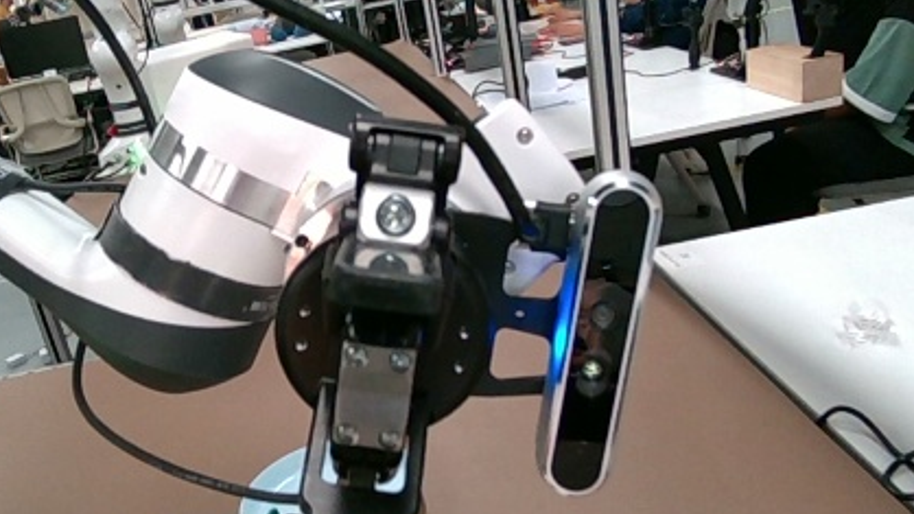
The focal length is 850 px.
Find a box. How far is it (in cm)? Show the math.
Position in the image: (781, 71)
Opposite edges: (794, 44), (794, 99)
Apparent size = 99 - 44 = 55 px
Actual size ~ 12.5 cm
Distance from the camera = focal length * actual size / apparent size = 850 * 12.5 / 55 = 193.2 cm
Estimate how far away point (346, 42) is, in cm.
32.9
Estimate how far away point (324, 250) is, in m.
0.301
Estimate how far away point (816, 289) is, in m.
1.050
